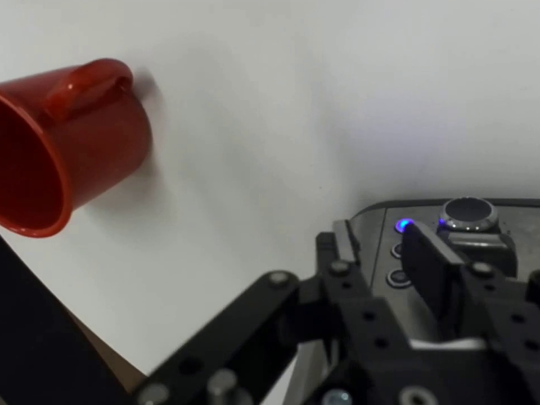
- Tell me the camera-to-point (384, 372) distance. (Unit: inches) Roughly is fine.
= 3
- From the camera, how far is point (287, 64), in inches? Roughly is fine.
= 9
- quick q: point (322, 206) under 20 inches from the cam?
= yes
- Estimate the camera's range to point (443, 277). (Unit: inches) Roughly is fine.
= 5
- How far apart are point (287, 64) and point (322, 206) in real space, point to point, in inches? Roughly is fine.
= 4
